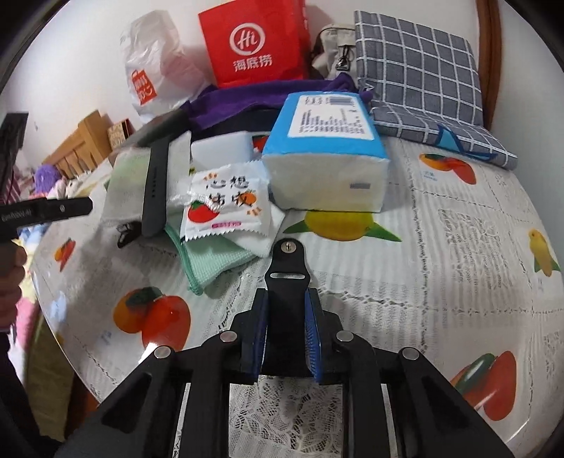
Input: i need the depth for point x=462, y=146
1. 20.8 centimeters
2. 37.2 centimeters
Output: 1. 20.8 centimeters
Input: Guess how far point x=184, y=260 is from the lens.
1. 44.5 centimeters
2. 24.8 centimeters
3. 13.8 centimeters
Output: 3. 13.8 centimeters
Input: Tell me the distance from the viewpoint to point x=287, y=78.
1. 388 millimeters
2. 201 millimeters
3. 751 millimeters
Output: 1. 388 millimeters
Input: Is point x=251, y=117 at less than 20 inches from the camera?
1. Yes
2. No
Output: 1. Yes
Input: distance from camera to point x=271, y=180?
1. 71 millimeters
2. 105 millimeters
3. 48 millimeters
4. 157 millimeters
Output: 4. 157 millimeters
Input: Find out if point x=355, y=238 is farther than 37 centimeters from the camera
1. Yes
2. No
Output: 2. No
